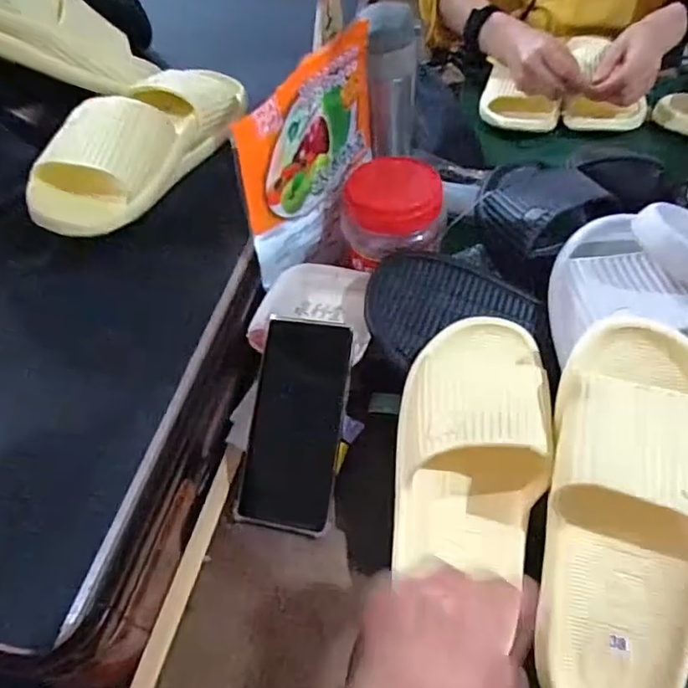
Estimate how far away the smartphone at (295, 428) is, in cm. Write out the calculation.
Edge pixels: (311, 321), (279, 529)
True span across the view ≈ 16.9 cm
Span in the image = √((311 - 279)² + (529 - 321)²) = 210 px
Focal length ≈ 560 px
Distance from the camera = focal length · true span / span in the image = 560 · 16.9 / 210 = 45.1 cm
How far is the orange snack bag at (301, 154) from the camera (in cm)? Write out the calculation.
Edge pixels: (365, 22), (265, 287)
True span across the view ≈ 25.7 cm
Span in the image = √((365 - 265)² + (287 - 22)²) = 283 px
Distance from the camera = focal length · true span / span in the image = 560 · 25.7 / 283 = 50.9 cm
